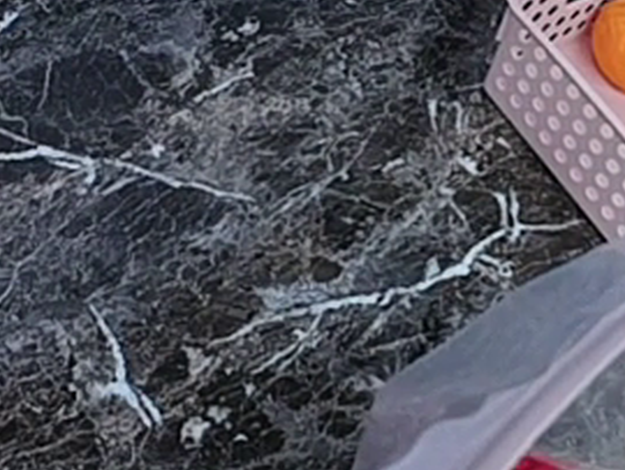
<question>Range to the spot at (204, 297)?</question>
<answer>It's roughly 40.9 centimetres from the lens.</answer>
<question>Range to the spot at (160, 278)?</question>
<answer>It's roughly 41.1 centimetres from the lens.</answer>
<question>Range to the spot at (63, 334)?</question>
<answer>It's roughly 38.9 centimetres from the lens.</answer>
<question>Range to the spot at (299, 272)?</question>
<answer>It's roughly 42.4 centimetres from the lens.</answer>
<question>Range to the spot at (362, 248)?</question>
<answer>It's roughly 43.5 centimetres from the lens.</answer>
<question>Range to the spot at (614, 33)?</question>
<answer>It's roughly 47.7 centimetres from the lens.</answer>
